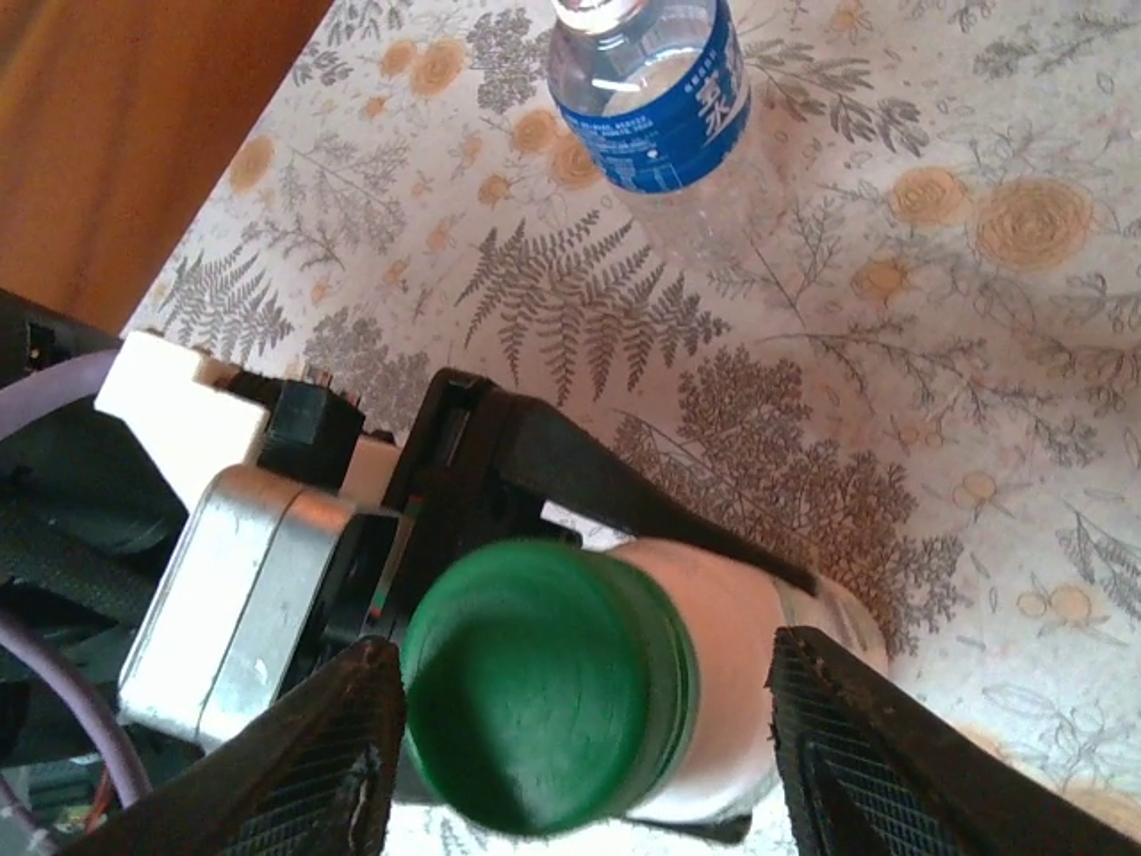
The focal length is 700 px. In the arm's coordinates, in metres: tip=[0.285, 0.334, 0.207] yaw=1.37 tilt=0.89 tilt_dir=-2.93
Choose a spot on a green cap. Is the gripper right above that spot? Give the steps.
Green cap: pixel (548, 664)
Going straight down, the gripper lands at: (587, 666)
Offset right in the picture ≈ -0.002 m
Offset up in the picture ≈ 0.001 m
Picture right, in the arm's axes = (cos(yaw), sin(yaw)) = (cos(1.37), sin(1.37)) = (0.199, 0.980)
Picture up, in the arm's axes = (-sin(yaw), cos(yaw)) = (-0.980, 0.199)
Move = offset right · picture right + offset up · picture up = -0.002 · (0.199, 0.980) + 0.001 · (-0.980, 0.199) = (-0.001, -0.002) m
Target = tip + move = (0.285, 0.334) + (-0.001, -0.002) = (0.284, 0.332) m
Length of the move = √((-0.001)² + (-0.002)²) = 0.002 m
Lined up (within 0.02 m)? 0.002 < 0.02, so yes
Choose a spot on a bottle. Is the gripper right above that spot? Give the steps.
Bottle: pixel (648, 79)
Going straight down, the gripper lands at: (587, 666)
Offset right in the picture ≈ -0.011 m (as if seen from straight overhead; perspective puts the point's pixel right of the landing spot)
Offset up in the picture ≈ 0.173 m
Picture right, in the arm's axes = (cos(yaw), sin(yaw)) = (cos(1.37), sin(1.37)) = (0.199, 0.980)
Picture up, in the arm's axes = (-sin(yaw), cos(yaw)) = (-0.980, 0.199)
Move = offset right · picture right + offset up · picture up = -0.011 · (0.199, 0.980) + 0.173 · (-0.980, 0.199) = (-0.172, 0.024) m
Target = tip + move = (0.285, 0.334) + (-0.172, 0.024) = (0.113, 0.358) m
Length of the move = √((-0.172)² + 0.024²) = 0.174 m
Lined up (within 0.02 m)? 0.174 ≥ 0.02, so no
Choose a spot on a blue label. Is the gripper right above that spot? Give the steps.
Blue label: pixel (667, 143)
Going straight down, the gripper lands at: (587, 666)
Offset right in the picture ≈ -0.012 m (as if seen from straight overhead; perspective puts the point's pixel right of the landing spot)
Offset up in the picture ≈ 0.165 m
Picture right, in the arm's axes = (cos(yaw), sin(yaw)) = (cos(1.37), sin(1.37)) = (0.199, 0.980)
Picture up, in the arm's axes = (-sin(yaw), cos(yaw)) = (-0.980, 0.199)
Move = offset right · picture right + offset up · picture up = -0.012 · (0.199, 0.980) + 0.165 · (-0.980, 0.199) = (-0.164, 0.021) m
Target = tip + move = (0.285, 0.334) + (-0.164, 0.021) = (0.121, 0.355) m
Length of the move = √((-0.164)² + 0.021²) = 0.165 m
Lined up (within 0.02 m)? 0.165 ≥ 0.02, so no
